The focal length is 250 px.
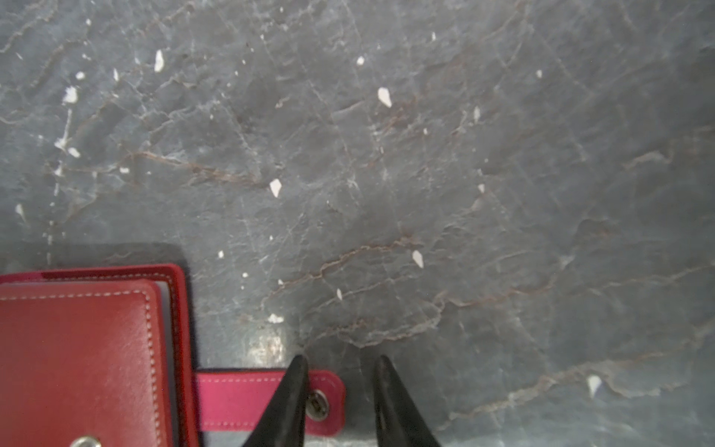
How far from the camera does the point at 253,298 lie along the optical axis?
0.098 metres

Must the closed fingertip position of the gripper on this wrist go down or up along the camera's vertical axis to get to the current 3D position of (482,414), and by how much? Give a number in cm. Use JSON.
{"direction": "down", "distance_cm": 1.9}

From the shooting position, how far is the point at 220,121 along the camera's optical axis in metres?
0.095

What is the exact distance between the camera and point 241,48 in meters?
0.093

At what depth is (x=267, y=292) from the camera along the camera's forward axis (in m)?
0.098

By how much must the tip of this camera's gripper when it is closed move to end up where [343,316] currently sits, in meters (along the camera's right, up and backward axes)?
(0.002, 0.017, -0.003)

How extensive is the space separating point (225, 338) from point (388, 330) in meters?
0.064

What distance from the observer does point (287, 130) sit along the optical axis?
0.094 m

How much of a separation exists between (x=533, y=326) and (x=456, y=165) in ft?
0.210

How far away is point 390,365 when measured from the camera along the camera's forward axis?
83 mm

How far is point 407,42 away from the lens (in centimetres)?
9.0

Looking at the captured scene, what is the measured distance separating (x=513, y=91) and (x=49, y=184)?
180 mm

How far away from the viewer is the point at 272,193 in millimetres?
95

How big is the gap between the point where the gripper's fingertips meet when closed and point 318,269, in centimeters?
3.5

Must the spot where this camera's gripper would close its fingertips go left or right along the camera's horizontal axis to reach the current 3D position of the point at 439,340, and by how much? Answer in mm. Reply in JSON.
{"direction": "right", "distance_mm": 38}

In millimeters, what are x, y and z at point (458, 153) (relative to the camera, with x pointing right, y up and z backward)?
(43, 24, -91)

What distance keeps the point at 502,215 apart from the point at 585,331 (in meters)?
0.051

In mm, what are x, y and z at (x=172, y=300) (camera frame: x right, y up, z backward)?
(-63, -27, -93)

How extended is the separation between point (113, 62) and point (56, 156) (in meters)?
0.042

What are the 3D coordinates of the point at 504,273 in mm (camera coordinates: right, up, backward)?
(61, -18, -93)

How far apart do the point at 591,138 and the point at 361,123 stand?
0.082 m

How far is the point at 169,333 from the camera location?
0.090m
